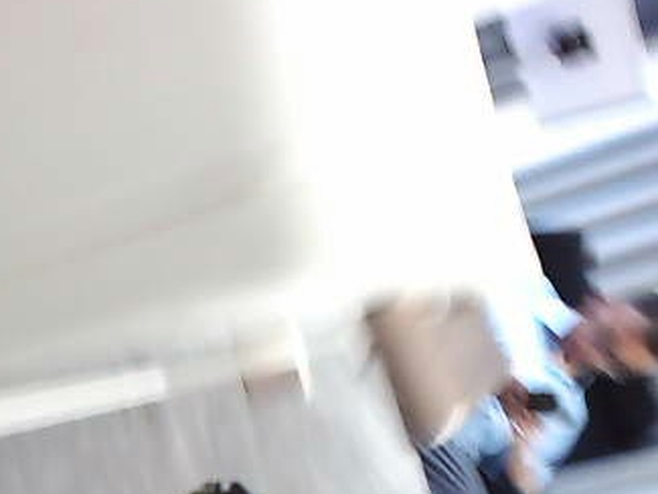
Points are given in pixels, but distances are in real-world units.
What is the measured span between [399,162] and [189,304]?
0.226 ft

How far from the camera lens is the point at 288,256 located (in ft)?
0.447

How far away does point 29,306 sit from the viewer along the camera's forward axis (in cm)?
14.1

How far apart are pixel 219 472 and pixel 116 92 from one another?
434 millimetres

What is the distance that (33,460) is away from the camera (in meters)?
0.369

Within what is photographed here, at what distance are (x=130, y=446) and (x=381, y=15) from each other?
1.012ft

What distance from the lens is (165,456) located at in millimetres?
477

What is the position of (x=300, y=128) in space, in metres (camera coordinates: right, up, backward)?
(-0.004, 0.017, -0.134)

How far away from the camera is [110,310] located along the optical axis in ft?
0.460

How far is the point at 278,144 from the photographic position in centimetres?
13.2

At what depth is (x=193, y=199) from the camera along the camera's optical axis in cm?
13.3

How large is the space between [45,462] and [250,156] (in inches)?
11.41

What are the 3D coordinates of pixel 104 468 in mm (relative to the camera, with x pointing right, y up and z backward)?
(-105, -104, -417)

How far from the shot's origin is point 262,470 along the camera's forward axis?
601 mm

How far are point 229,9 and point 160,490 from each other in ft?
1.240

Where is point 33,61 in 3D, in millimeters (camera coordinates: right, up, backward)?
(-43, 27, -132)

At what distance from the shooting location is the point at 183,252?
0.445ft

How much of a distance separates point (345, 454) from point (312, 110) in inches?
26.37
